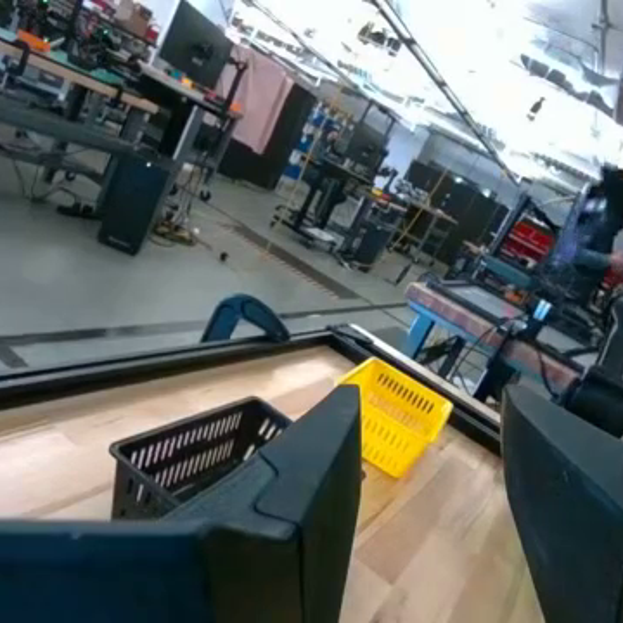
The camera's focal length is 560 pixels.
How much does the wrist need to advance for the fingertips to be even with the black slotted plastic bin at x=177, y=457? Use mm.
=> Close to 223 millimetres.
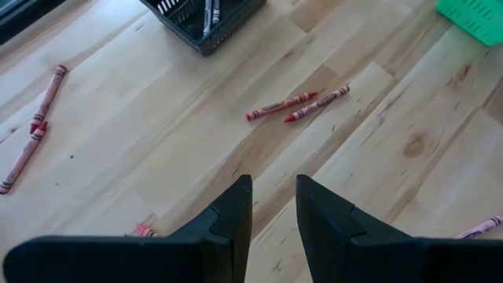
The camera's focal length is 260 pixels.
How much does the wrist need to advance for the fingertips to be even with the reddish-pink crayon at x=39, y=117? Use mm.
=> Close to 198 millimetres.
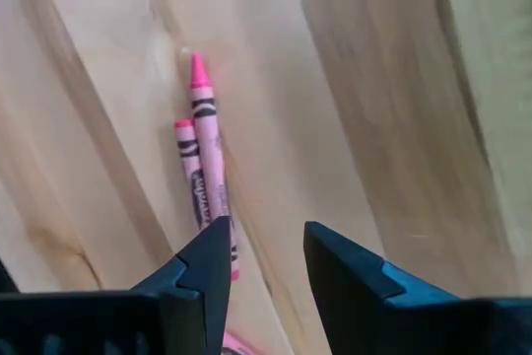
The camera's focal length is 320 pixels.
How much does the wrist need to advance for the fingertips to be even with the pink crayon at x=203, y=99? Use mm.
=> Close to 32 millimetres.
